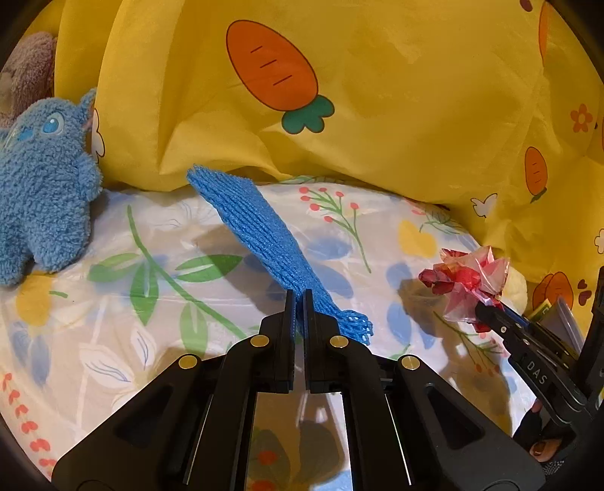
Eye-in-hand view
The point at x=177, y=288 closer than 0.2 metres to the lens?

Yes

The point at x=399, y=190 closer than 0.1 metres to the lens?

No

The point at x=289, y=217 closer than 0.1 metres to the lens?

No

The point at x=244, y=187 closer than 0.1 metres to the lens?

No

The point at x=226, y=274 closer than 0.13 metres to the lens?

No

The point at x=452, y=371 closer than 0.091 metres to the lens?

No

